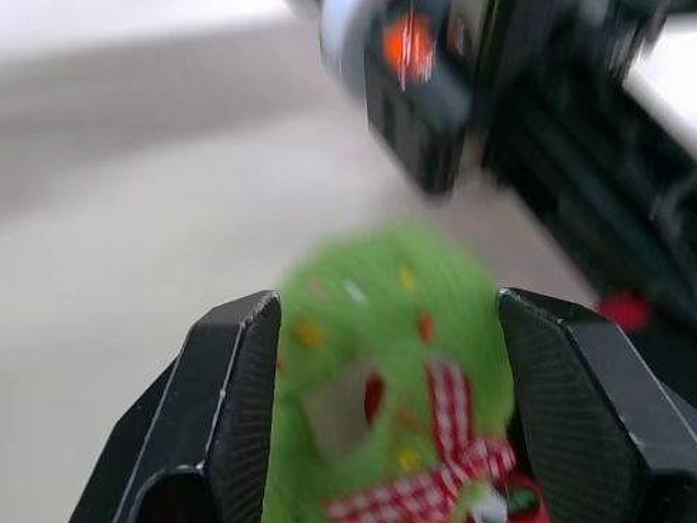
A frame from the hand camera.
Input: Is the spot at x=446, y=412 at less than 5 centimeters from the camera? Return a boolean.
Output: false
Input: Depth of the spot at x=386, y=373 from the viewer, in centimeters?
Output: 10.5
Input: What's the camera's distance to the spot at x=344, y=0, in centimeters?
Output: 11.3
Input: Where along the depth axis is the spot at x=364, y=72, counting from the camera, in centimeters?
Output: 12.3
Input: please estimate depth for the spot at x=392, y=250
Report lengths in centimeters.
Output: 11.2
